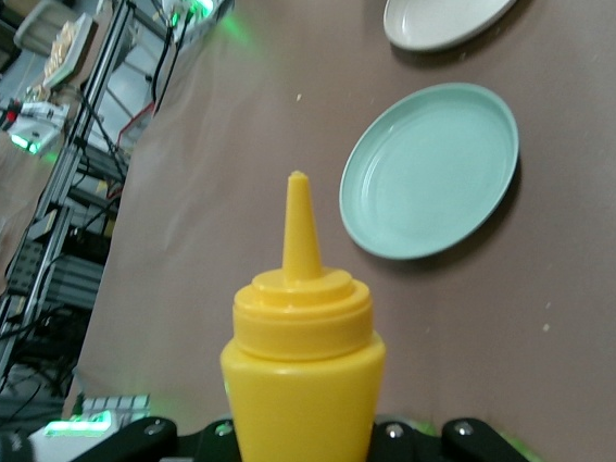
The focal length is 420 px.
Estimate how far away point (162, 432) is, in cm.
10.4
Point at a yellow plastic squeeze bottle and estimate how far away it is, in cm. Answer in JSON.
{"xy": [302, 360], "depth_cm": 9.4}
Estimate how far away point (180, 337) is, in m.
0.607
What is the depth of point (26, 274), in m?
1.339
